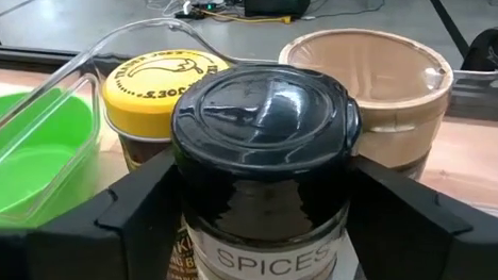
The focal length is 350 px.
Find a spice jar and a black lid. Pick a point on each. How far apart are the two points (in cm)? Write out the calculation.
Spice jar: pixel (263, 160), depth ≈ 7.1 cm
Black lid: pixel (192, 218), depth ≈ 8.7 cm
Offset in the image plane ≈ 2.4 cm
Depth offset = 8.7 - 7.1 = 1.6 cm
Distance = √(offset in the image plane² + depth offset²) = √(2.4² + 1.6²) = 2.9 cm
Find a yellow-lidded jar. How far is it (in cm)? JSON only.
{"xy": [167, 84], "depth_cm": 12.1}
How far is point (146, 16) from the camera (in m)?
2.946
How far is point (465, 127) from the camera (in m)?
0.266
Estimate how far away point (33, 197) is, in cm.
16.9
